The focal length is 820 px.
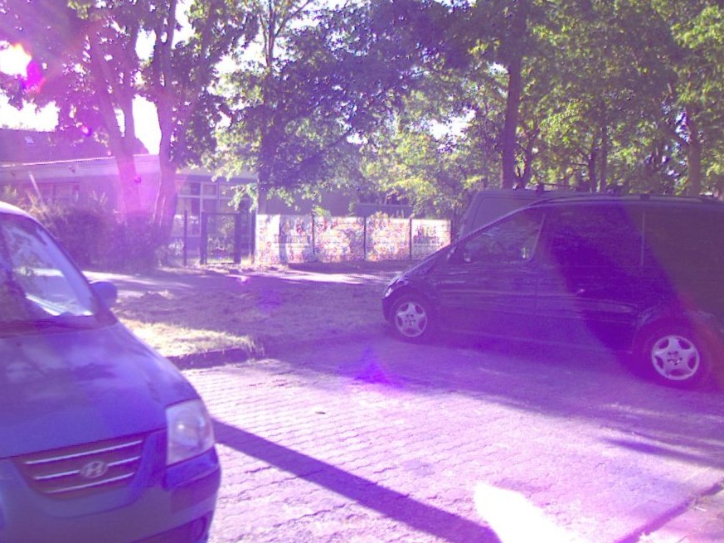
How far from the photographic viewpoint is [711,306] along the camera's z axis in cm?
858

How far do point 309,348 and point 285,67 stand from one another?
16787 millimetres

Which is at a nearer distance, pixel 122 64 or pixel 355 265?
pixel 122 64

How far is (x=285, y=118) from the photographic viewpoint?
2442 cm

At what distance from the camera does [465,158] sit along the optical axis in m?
31.9

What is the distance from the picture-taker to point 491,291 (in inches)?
385

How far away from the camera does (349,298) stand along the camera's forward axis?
13.8m

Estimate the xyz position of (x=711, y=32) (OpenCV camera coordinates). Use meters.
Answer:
(7.57, -5.14, 19.97)

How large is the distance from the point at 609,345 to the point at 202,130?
16243mm

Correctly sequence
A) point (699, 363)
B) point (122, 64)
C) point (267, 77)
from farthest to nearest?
point (267, 77) → point (122, 64) → point (699, 363)

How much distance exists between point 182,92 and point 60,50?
409 centimetres

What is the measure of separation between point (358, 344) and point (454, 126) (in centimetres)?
2295

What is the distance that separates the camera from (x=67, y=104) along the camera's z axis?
72.7 feet

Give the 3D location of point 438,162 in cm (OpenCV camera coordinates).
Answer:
(278, -402, 3230)

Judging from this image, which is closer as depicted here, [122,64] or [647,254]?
[647,254]

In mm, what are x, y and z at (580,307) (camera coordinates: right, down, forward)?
(2200, 338, 9235)

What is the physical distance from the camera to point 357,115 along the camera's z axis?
75.8ft

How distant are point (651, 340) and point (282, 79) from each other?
16.3 metres

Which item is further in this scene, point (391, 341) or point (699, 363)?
point (391, 341)

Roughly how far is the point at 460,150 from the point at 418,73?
7.09 metres

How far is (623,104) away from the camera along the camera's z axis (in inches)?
1599

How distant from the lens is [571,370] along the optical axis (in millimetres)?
8937

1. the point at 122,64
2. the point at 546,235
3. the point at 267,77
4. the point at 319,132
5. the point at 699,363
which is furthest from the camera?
the point at 319,132
